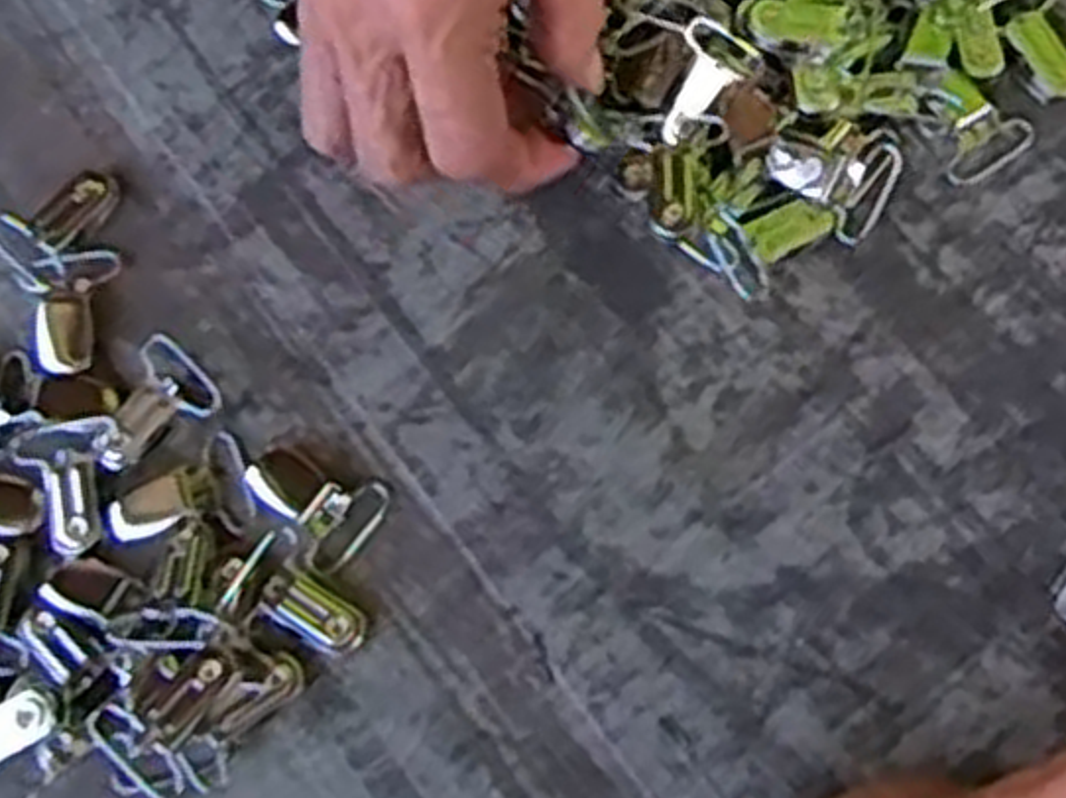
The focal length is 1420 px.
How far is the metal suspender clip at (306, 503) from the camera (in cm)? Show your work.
Opposite edges: (239, 479), (375, 533)
Real span ≈ 3.7 cm
Span in pixels = sqrt((375 - 239)^2 + (533 - 479)^2) = 146 px
Depth = focal length * real span / span in pixels = 1420 * 3.7 / 146 = 36.0 cm
